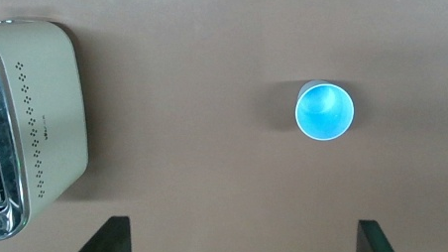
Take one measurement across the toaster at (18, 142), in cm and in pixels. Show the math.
Actual size ≈ 25.9 cm
Endpoints: (18, 20), (18, 231)
Apparent size = 231 − 20 = 211 px
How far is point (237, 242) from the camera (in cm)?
64.6
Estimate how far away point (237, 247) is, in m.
0.649
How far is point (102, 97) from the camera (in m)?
0.589
